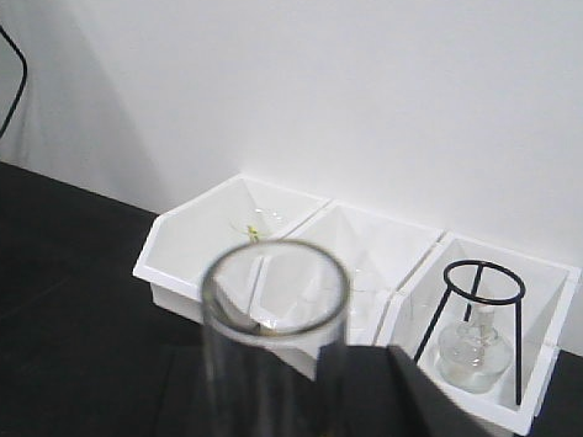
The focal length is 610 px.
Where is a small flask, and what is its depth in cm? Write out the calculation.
Position in the image: (476, 355)
Opposite edges: (454, 324), (497, 379)
Size in pixels = √((497 - 454)² + (379 - 324)²) = 70 px
Real size ≈ 7.6 cm
Distance = focal length · real size / size in pixels = 610 · 7.6 / 70 = 66.2 cm
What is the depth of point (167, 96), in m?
0.926
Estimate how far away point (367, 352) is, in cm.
11.1
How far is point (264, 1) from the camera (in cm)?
78.1
